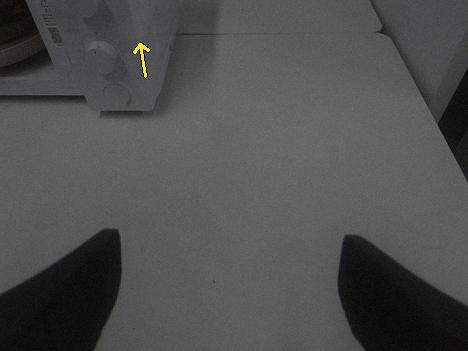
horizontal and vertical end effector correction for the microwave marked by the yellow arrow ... Left by 4 inches, up by 2 inches
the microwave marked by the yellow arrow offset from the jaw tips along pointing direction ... 15 inches
